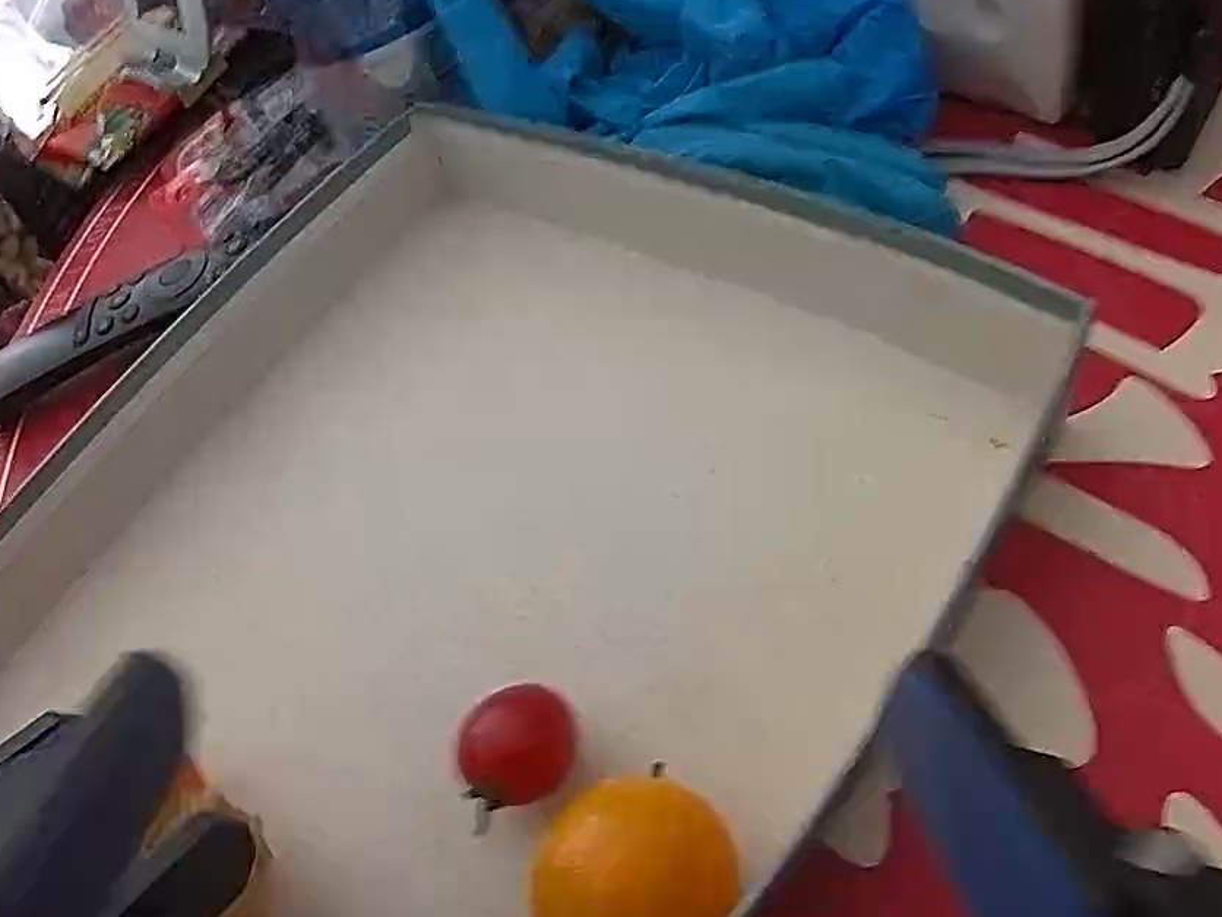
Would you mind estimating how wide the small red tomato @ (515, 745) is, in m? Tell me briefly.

The small red tomato @ (515, 745) is roughly 0.023 metres across.

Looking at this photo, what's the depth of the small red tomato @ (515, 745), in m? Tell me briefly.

The camera sees the small red tomato @ (515, 745) at a depth of 0.154 metres.

